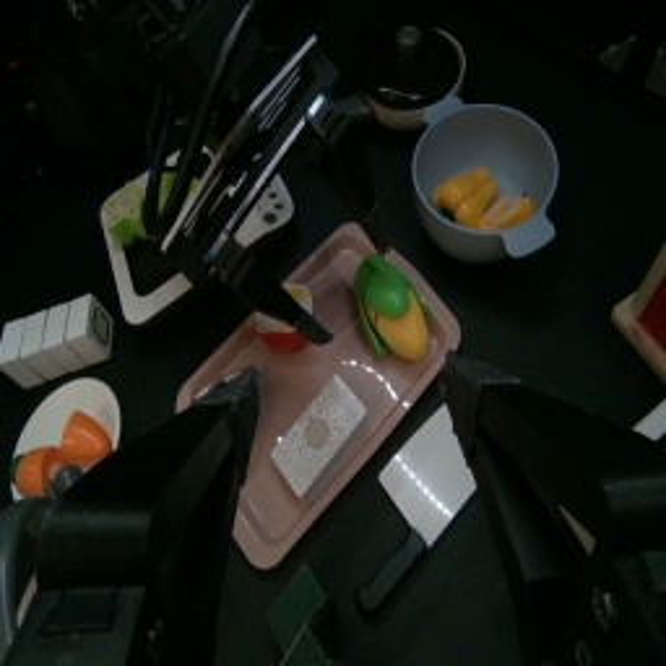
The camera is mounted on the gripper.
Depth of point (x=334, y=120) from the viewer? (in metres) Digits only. 0.274
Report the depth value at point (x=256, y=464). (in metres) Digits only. 0.400
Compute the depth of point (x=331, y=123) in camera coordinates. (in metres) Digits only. 0.274
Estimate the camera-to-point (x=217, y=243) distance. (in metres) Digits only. 0.283
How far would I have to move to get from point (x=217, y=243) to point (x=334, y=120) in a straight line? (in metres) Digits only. 0.101
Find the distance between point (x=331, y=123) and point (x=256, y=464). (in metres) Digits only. 0.249
